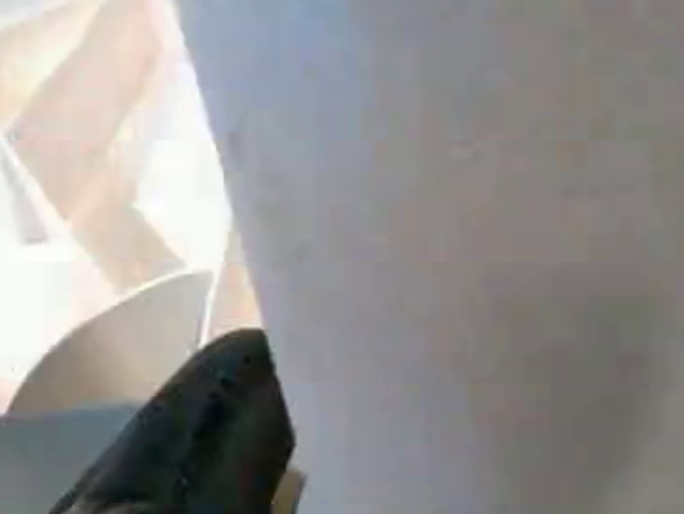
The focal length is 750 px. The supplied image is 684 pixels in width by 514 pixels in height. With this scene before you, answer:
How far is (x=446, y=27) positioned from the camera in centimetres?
4.4

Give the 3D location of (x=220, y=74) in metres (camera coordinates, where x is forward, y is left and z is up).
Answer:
(0.054, 0.008, 0.012)

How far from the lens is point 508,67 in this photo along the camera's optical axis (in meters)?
0.04

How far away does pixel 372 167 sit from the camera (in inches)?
1.97

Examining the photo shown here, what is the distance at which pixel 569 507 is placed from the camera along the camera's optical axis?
0.196 feet

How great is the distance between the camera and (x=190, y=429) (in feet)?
0.27

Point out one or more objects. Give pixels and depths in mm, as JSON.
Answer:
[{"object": "leg", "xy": [533, 247], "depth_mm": 49}]

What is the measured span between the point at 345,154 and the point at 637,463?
0.03 metres

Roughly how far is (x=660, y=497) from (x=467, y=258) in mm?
29

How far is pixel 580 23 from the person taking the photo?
4.2cm

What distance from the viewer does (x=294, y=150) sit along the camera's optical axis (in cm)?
5.3

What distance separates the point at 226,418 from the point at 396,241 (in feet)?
0.14

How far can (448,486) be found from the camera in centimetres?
6.1

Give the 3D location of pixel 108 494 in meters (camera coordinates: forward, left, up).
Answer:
(0.073, 0.022, -0.023)
